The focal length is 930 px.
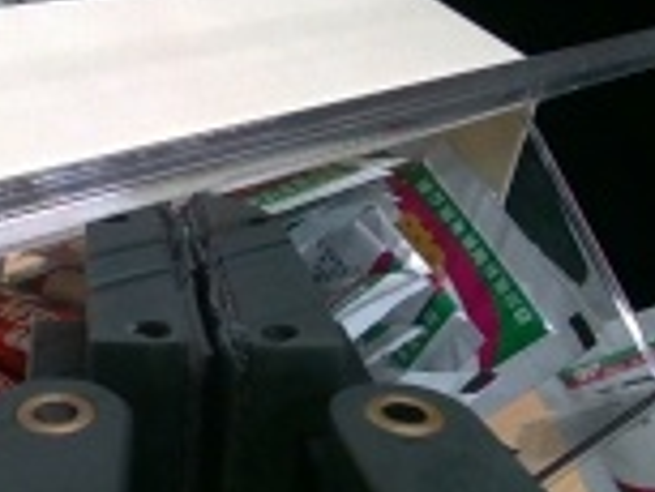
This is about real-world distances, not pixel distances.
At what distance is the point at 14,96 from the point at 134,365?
0.379 ft

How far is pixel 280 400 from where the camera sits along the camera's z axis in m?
0.09

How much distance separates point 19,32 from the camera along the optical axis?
201 mm

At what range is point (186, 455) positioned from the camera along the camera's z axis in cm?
8.6

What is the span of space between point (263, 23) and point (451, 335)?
0.09 meters

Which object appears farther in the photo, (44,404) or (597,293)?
(597,293)

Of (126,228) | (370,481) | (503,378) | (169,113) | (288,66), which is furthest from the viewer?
(503,378)

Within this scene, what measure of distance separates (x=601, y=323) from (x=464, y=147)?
5.8cm

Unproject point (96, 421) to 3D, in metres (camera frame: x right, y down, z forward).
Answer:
(-0.019, 0.014, 0.073)

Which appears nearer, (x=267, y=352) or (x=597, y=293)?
(x=267, y=352)

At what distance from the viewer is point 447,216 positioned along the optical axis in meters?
0.26

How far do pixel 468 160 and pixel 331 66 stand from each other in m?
0.05

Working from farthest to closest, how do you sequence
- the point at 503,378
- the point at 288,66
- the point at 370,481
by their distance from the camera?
1. the point at 503,378
2. the point at 288,66
3. the point at 370,481

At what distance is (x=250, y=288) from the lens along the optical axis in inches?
3.77

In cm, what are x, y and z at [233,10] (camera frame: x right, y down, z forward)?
(-2.5, -6.1, 24.3)

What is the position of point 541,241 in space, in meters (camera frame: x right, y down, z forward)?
(0.054, -0.001, 0.263)

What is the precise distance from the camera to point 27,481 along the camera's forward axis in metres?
0.06

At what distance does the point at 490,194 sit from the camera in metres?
0.26

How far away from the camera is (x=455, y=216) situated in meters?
0.26

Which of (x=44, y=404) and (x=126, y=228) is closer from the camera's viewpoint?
(x=44, y=404)

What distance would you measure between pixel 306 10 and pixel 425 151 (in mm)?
50

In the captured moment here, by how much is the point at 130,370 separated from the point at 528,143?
19.7 centimetres

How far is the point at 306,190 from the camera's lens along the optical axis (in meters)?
0.23
